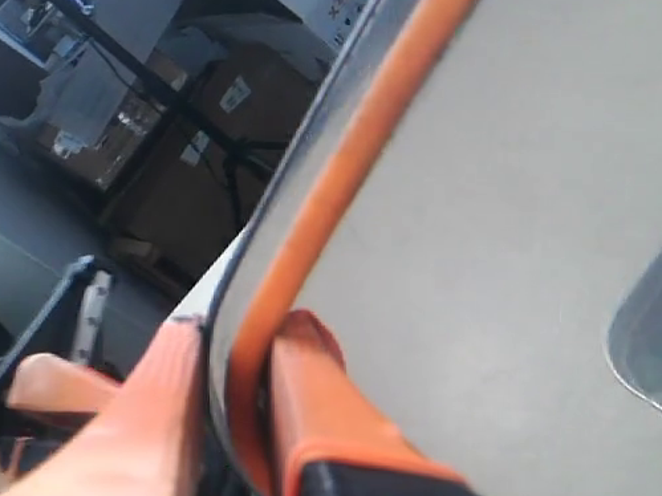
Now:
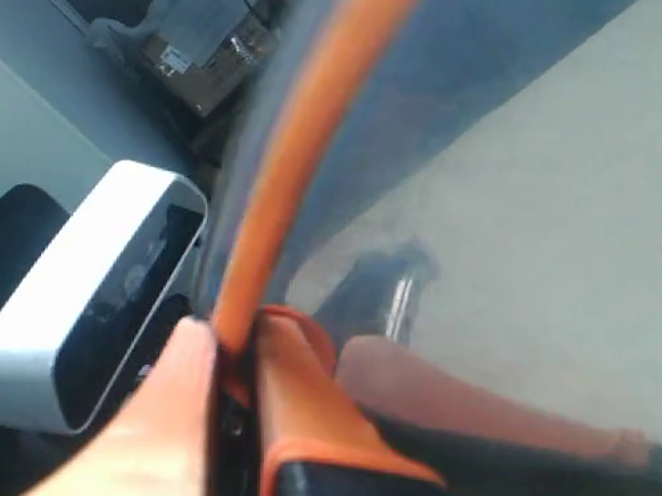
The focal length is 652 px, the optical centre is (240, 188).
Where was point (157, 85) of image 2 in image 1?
[55, 168]
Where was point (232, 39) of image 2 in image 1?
[120, 115]
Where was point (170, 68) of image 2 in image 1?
[65, 150]
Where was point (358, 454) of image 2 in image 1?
on the gripper
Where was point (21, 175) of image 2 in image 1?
out of view
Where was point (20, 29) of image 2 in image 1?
out of view
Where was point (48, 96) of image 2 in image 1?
out of view
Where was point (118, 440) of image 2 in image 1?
on the gripper
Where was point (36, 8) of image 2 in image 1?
out of view
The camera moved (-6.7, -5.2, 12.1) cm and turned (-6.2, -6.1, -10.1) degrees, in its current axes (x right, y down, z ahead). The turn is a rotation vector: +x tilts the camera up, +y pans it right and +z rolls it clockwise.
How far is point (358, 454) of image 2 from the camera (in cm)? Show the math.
In image 1: it moves with the camera, so can't triangulate
Estimated depth ≈ 7.4 cm
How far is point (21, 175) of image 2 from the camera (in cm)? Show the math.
In image 1: out of view, so can't triangulate
Estimated depth ≈ 133.4 cm
